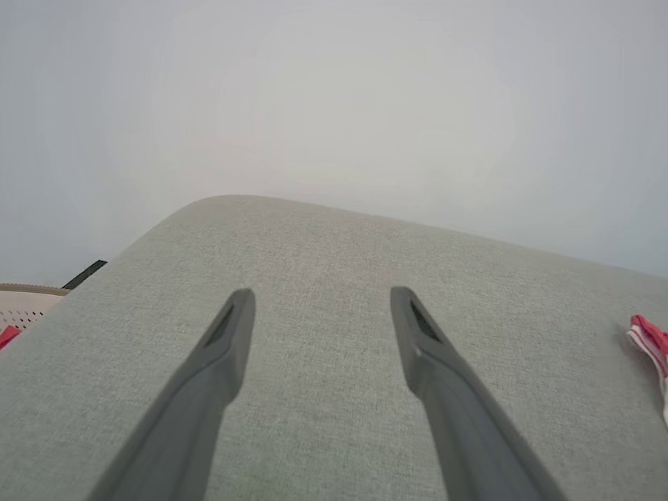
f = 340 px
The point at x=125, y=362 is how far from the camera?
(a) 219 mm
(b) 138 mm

a

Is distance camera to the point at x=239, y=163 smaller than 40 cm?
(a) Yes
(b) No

b

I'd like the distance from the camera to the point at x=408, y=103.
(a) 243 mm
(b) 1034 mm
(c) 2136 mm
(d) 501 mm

d

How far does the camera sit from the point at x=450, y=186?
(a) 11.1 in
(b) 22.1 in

b

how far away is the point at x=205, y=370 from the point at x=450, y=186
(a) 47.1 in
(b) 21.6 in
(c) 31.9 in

b

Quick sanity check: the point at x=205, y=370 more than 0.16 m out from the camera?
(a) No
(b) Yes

a

